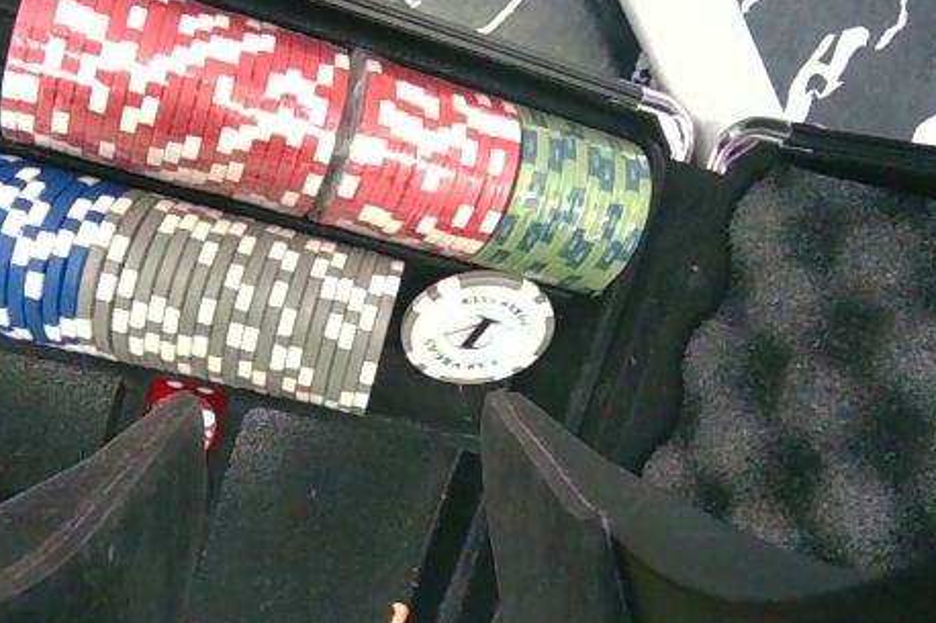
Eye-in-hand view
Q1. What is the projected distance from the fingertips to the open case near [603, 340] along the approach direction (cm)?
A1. 5.1 centimetres from the fingertips.

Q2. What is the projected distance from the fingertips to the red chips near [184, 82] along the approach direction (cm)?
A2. 6.8 centimetres from the fingertips.

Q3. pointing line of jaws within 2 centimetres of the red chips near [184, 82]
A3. No.

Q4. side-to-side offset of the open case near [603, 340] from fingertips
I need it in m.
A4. My estimate is 0.064 metres right.

